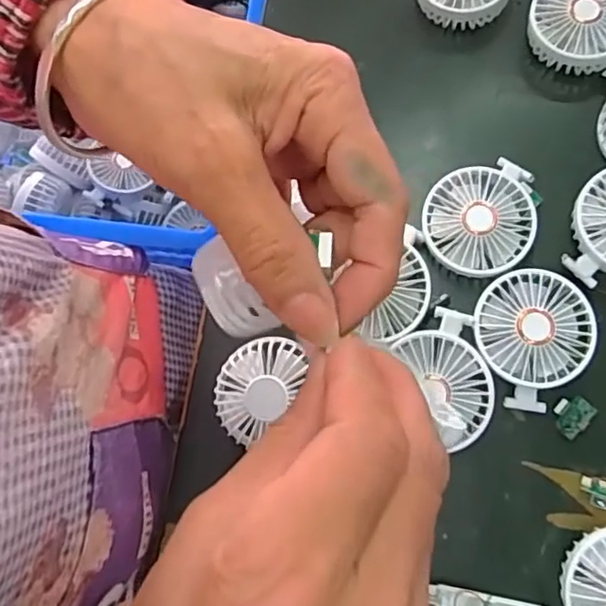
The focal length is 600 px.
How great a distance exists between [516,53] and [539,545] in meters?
0.411

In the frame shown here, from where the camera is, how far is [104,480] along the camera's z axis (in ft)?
1.406

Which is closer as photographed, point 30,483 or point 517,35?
point 30,483

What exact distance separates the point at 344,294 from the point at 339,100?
5.7cm

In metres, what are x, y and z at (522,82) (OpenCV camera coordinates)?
(0.201, -0.203, 0.521)

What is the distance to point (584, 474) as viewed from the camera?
476 millimetres

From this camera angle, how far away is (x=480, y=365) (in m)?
0.454

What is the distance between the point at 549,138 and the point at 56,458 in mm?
450

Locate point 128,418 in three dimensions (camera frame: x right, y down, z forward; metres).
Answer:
(-0.130, 0.083, 0.479)

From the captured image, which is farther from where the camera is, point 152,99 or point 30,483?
point 30,483

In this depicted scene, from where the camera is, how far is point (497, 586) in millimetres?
476

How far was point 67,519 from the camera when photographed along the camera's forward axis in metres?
0.387

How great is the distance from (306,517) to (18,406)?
249 mm

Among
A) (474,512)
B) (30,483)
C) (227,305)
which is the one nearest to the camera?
(227,305)

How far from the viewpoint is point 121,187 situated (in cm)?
75.6

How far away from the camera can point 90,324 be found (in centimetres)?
45.3

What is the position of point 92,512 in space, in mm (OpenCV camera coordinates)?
(-133, 130, 417)

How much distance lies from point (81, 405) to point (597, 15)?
1.610ft

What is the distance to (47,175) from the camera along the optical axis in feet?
2.479

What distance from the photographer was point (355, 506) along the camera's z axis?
0.134m

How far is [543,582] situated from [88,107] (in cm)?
46.5

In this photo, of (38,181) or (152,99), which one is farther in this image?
(38,181)

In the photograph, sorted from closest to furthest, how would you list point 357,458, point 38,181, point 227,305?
1. point 357,458
2. point 227,305
3. point 38,181
